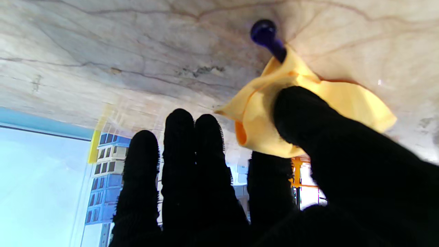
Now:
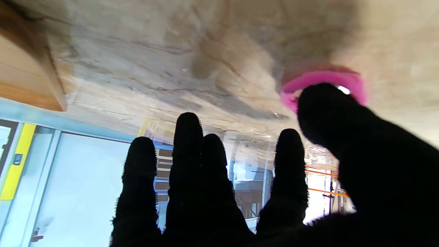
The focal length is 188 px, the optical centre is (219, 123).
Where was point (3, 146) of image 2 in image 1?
out of view
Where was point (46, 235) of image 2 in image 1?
out of view
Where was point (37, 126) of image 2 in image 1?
out of view
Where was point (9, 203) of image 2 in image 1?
out of view
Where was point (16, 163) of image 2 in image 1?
out of view
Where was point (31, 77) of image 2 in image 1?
out of view
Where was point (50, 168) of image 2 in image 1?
out of view
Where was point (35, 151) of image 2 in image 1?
out of view
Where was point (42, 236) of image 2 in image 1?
out of view
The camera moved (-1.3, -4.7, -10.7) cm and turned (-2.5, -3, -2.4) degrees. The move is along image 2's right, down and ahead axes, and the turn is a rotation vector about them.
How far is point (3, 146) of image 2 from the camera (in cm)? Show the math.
In image 1: out of view, so can't triangulate
Estimated depth ≈ 33.1 cm
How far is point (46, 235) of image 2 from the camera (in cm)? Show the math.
In image 1: out of view, so can't triangulate
Estimated depth ≈ 35.0 cm
